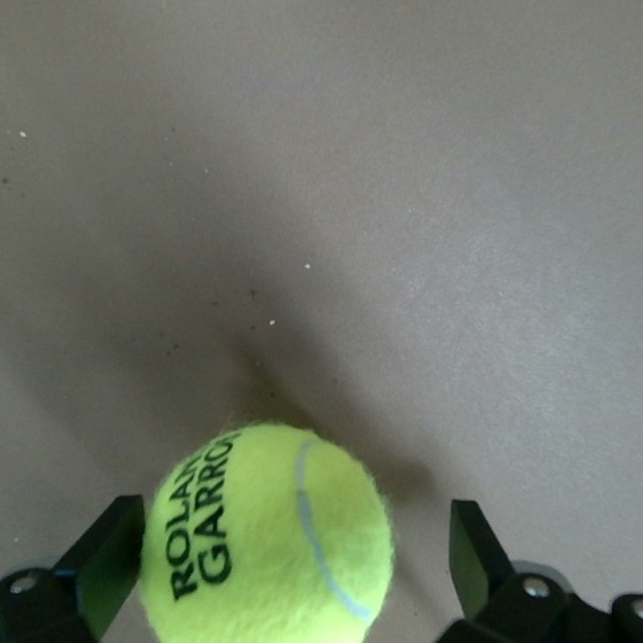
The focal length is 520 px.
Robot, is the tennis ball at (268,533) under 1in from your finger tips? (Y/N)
N
